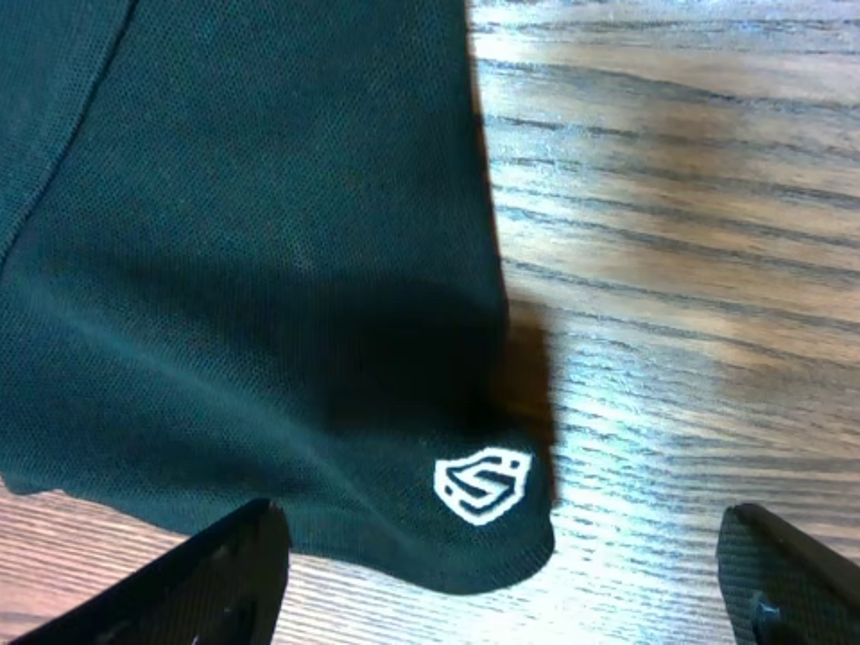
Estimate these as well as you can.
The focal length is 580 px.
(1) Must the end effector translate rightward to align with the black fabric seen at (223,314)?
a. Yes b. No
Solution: b
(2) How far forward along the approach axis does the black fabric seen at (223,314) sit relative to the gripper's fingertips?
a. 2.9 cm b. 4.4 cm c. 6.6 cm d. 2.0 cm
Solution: b
